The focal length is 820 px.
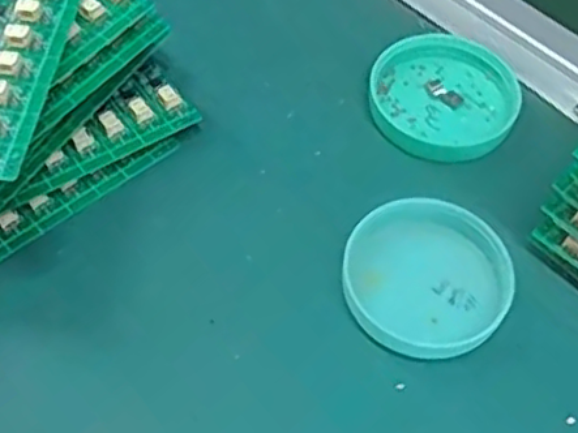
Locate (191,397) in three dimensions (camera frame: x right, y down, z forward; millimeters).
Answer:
(-35, 65, 295)

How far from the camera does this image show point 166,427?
0.944 feet

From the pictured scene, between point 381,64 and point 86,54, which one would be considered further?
point 381,64

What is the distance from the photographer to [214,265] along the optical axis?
325mm

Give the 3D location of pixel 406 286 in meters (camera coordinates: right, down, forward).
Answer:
(0.046, 0.027, 0.322)

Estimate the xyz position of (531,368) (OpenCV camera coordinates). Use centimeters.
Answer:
(9.1, 5.7, 30.7)

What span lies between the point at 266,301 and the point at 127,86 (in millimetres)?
117

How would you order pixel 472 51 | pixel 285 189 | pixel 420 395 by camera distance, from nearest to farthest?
1. pixel 420 395
2. pixel 285 189
3. pixel 472 51

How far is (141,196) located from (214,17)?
109mm

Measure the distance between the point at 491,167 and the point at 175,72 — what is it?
0.494ft

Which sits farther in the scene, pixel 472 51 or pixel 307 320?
pixel 472 51

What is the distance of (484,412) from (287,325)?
79mm

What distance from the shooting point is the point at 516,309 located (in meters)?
0.319

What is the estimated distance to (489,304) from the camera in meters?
0.320

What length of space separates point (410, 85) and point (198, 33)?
0.341ft

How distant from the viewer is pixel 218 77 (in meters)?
0.382

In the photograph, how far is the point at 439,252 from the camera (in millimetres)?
329

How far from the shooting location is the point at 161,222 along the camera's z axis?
33.7 centimetres

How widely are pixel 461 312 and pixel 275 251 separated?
0.253 feet

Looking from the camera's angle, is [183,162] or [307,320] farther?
[183,162]

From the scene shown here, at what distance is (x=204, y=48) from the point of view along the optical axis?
0.390m

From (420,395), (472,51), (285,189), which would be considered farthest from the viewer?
(472,51)

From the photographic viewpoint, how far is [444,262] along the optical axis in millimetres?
327
